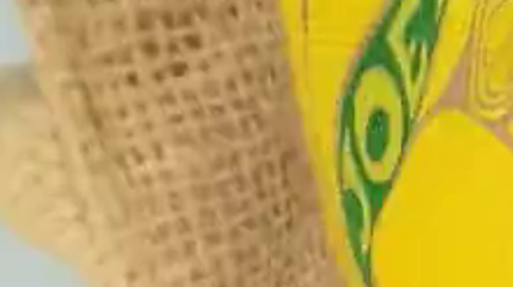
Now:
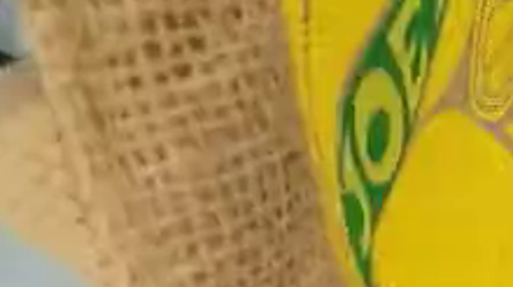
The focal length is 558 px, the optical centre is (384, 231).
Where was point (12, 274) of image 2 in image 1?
out of view
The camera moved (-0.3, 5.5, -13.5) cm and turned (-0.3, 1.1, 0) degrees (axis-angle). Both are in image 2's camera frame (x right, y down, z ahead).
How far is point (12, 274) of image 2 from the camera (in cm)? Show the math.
Match in image 1: out of view, so can't triangulate
Estimated depth ≈ 95.8 cm
